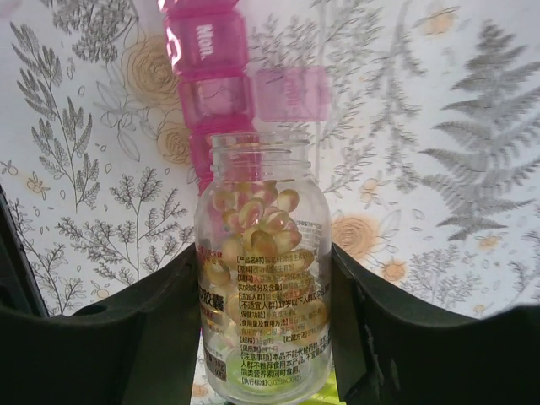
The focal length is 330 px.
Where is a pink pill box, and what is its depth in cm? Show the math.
Position in the image: (208, 42)
Endpoints: (167, 46), (245, 38)
Size in pixels = sqrt((245 - 167)^2 + (46 - 38)^2) = 78 px
Actual size ≈ 3.9 cm
Depth = focal length * actual size / size in pixels = 330 * 3.9 / 78 = 16.5 cm
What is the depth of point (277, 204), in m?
0.107
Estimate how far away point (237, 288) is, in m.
0.104
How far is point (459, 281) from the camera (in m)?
0.289
